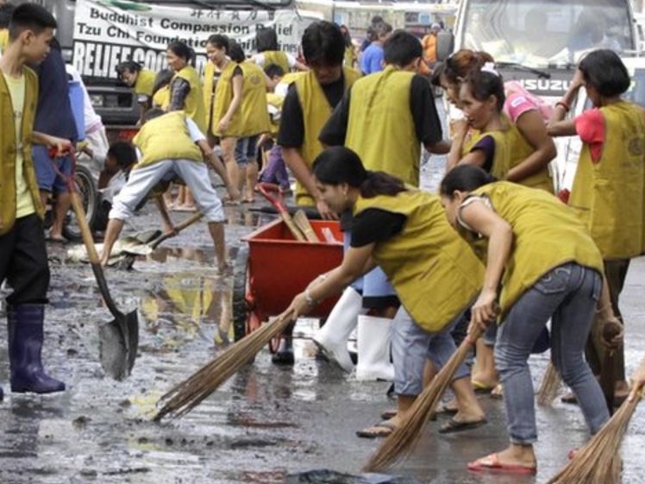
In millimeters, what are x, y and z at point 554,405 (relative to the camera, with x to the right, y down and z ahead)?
(1141, 800, 16200)

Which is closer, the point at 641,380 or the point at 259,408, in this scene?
the point at 641,380

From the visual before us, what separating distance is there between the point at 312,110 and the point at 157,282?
18.4 feet

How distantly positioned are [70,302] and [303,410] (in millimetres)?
5708

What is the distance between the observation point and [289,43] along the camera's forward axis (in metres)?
38.4

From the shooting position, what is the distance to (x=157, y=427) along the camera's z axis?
1436 centimetres

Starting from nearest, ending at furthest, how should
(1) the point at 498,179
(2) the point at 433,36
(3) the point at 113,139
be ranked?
(1) the point at 498,179 < (3) the point at 113,139 < (2) the point at 433,36

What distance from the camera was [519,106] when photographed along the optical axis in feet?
52.3

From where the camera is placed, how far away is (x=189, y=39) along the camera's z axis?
35.3 meters

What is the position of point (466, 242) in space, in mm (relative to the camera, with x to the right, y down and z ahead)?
(598, 0, 13681)

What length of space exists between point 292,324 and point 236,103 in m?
18.0

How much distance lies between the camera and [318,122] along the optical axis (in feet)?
57.6

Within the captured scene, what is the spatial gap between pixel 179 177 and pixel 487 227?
11.6 m

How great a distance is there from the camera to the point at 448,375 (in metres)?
13.2

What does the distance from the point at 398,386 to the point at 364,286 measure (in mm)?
1288

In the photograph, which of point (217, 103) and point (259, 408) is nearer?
point (259, 408)

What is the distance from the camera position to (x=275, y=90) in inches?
1497

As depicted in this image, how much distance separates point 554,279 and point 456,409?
282 cm

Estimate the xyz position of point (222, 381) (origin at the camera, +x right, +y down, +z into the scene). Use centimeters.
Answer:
(-43, 61, 1440)

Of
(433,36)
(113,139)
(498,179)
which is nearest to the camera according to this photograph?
(498,179)

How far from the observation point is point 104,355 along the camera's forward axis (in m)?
16.0

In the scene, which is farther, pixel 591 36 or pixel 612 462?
pixel 591 36

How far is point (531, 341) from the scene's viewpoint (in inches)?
514
